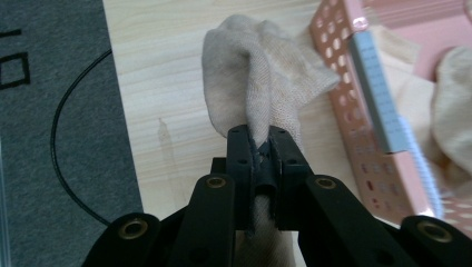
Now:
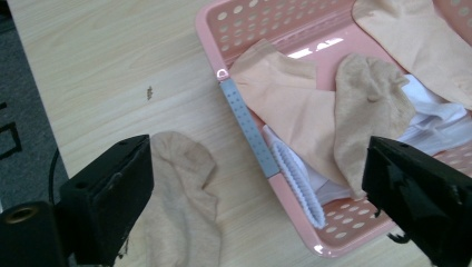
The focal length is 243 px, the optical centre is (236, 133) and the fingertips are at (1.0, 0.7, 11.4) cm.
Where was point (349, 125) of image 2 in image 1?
[451, 121]
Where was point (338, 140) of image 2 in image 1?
[442, 134]
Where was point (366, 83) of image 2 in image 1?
out of view
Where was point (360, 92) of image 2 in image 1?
[463, 89]
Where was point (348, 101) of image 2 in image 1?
[449, 96]
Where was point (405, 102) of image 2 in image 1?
out of view
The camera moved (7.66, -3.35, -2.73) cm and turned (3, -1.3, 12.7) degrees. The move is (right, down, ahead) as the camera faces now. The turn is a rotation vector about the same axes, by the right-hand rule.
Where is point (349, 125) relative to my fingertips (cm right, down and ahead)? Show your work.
Match in image 1: (451, 121)
Lens distortion: small
Without the rotation = (451, 121) rotated by (-3, 1.3, -12.7) degrees = (453, 85)
Shift in x = 453 - 349 = 104 px
Pixels from centre = 453 - 236 = 217 px
Depth = (focal length * move right - pixels from centre * move ahead) / shift = (243 * 7.66 - 217 * (-2.73)) / 104 = (1861.38 - (-592.41)) / 104 = 2453.79 / 104 = 23.6 cm
Right of the camera = (x - centre x) * depth / focal length = (349 - 236) * 23.6 / 243 = 11.0 cm
Down from the camera = (y - centre y) * depth / focal length = (125 - 133) * 23.6 / 243 = -0.8 cm
From the fingertips = (right, down, depth) - fingertips = (11.0, -0.8, 23.6) - (1.0, 0.7, 11.4) = (10.0, -1.5, 12.2) cm
Between the fingers? no
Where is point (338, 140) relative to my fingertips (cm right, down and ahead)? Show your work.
Match in image 1: (442, 134)
Lens distortion: small
Without the rotation = (442, 134) rotated by (-3, 1.3, -12.7) degrees = (447, 100)
Shift in x = 447 - 338 = 109 px
Pixels from centre = 447 - 236 = 211 px
Depth = (focal length * move right - pixels from centre * move ahead) / shift = (243 * 7.66 - 211 * (-2.73)) / 109 = (1861.38 - (-576.03)) / 109 = 2437.41 / 109 = 22.4 cm
Right of the camera ~ 9.6 cm
Down from the camera ~ 0.6 cm
From the fingertips = (right, down, depth) - fingertips = (9.6, 0.6, 22.4) - (1.0, 0.7, 11.4) = (8.6, -0.1, 11.0) cm
Between the fingers? no
